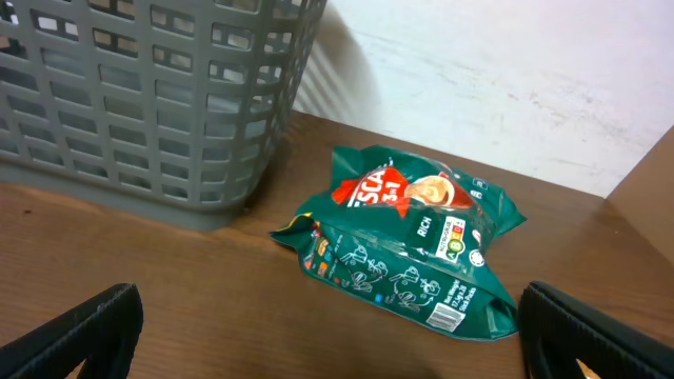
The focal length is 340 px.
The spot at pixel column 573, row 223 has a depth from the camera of 547 millimeters.
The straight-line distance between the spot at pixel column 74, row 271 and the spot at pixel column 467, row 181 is 376 millimeters.
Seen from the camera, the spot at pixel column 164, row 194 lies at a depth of 284 millimeters.
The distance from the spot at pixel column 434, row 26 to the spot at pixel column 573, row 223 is 385 millimeters.
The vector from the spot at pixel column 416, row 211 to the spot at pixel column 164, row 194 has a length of 215 millimeters.
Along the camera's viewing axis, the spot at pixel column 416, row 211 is 303 millimeters out.
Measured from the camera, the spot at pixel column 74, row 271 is 260 millimeters away.
